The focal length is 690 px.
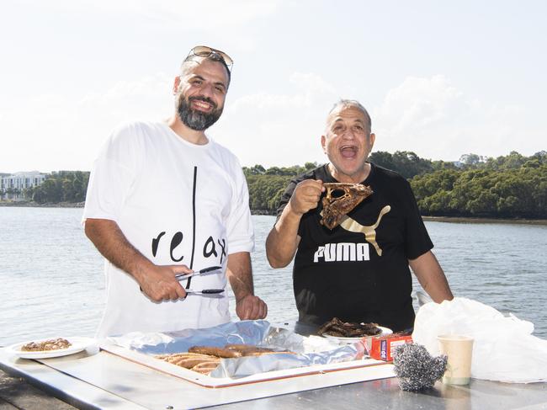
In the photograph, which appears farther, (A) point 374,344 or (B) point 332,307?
(B) point 332,307

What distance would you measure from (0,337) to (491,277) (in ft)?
71.8

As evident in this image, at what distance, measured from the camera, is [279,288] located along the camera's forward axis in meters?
25.1

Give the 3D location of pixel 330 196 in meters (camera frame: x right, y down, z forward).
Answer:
(0.31, -0.05, 3.75)

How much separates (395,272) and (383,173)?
64 centimetres

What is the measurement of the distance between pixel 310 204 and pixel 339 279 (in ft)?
1.71

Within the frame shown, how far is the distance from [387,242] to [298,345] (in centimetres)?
129

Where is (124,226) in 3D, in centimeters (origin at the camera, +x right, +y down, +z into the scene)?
(-72, 11, 333)

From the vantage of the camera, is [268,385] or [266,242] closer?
[268,385]

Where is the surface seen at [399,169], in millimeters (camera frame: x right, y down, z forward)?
(13555, -3808, 74688)

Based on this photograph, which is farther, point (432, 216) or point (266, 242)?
point (432, 216)

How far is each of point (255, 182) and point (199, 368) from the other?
60867 millimetres

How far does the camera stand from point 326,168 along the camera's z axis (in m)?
4.15

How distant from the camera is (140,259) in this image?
9.73ft

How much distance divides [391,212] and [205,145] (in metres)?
1.14

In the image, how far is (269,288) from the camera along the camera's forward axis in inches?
982

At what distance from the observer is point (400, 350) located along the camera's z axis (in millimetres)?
2227

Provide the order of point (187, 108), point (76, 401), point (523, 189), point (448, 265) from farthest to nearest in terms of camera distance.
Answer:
point (523, 189) > point (448, 265) > point (187, 108) > point (76, 401)

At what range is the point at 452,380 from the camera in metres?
2.27

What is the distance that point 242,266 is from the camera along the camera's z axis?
3.76 metres

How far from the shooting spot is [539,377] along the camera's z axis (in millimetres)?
2311

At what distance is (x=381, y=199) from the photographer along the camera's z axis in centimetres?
400

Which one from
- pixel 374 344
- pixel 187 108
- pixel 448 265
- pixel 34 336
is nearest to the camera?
pixel 374 344
